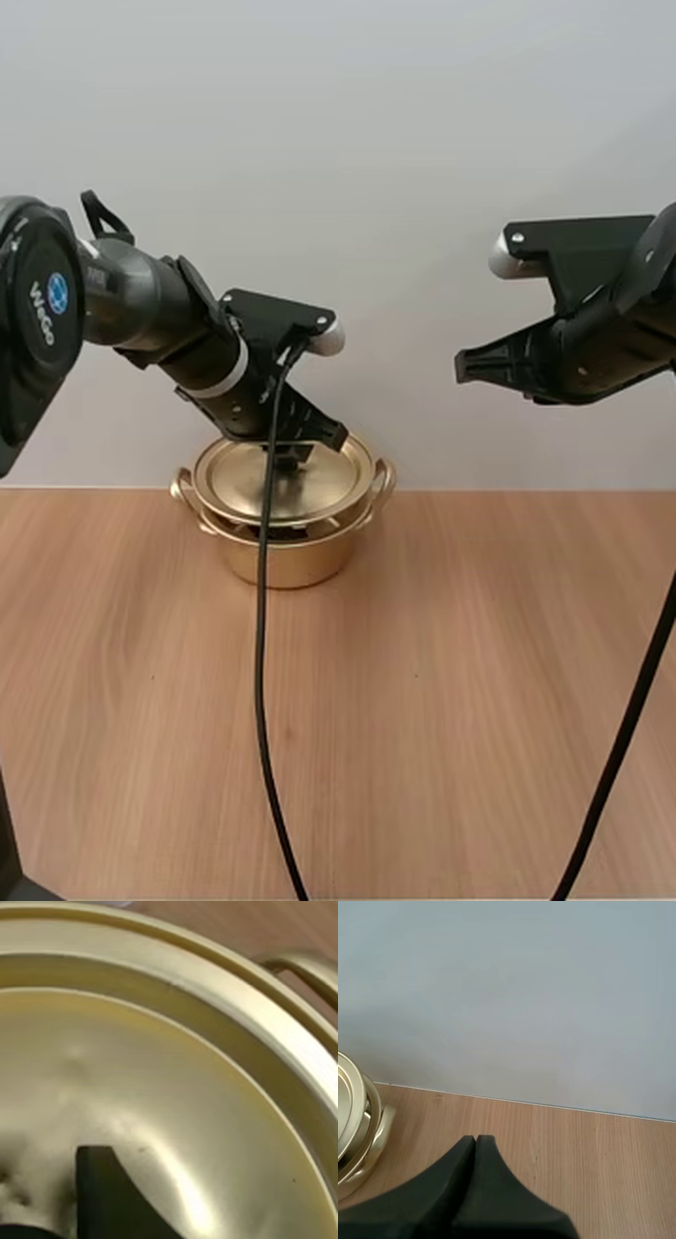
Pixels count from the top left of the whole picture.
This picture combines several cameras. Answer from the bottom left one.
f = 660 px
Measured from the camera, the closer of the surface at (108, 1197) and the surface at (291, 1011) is the surface at (108, 1197).
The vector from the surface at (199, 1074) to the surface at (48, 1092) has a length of 3.4 cm.
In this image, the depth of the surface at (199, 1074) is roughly 15.1 cm.
